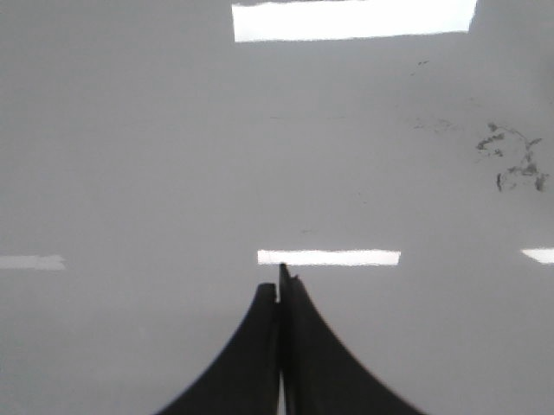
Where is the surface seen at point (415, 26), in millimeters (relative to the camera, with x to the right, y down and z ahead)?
(121, -146, 367)

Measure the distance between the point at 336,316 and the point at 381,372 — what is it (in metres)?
0.050

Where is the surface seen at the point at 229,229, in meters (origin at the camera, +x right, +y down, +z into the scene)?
(-0.037, 0.026, 0.348)

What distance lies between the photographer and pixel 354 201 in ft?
1.137

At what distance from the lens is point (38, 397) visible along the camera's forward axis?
33.1 cm

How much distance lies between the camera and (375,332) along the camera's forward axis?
1.073 feet

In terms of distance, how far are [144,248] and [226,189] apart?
3.23 inches

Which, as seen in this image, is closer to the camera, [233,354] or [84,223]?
[233,354]

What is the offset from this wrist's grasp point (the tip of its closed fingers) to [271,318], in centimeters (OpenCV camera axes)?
(-0.4, -0.6, -2.5)

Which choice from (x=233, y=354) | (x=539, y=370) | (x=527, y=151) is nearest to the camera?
(x=233, y=354)

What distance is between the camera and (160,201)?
356 mm

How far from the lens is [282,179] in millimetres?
353

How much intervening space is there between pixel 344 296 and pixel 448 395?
0.334ft

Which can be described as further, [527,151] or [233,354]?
[527,151]

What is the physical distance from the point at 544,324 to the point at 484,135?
151 mm

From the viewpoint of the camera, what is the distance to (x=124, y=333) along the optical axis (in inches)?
13.26

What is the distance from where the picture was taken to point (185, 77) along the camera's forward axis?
371 millimetres

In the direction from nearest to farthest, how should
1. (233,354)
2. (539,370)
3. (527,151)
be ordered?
(233,354) → (539,370) → (527,151)

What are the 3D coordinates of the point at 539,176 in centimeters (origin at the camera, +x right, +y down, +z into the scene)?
(21.0, -1.7, 34.0)

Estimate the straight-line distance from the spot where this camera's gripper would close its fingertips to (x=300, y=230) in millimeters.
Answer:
229

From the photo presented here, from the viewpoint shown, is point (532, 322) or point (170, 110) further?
point (170, 110)

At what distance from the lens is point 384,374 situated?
0.319 m

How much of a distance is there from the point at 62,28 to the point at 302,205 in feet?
0.871

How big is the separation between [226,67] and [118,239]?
17.1 centimetres

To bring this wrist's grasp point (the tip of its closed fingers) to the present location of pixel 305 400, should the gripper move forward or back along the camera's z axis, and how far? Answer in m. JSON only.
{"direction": "back", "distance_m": 0.050}

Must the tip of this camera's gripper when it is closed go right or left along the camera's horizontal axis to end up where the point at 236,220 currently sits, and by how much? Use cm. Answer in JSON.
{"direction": "left", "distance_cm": 3.4}

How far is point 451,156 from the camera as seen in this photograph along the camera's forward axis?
13.69 inches
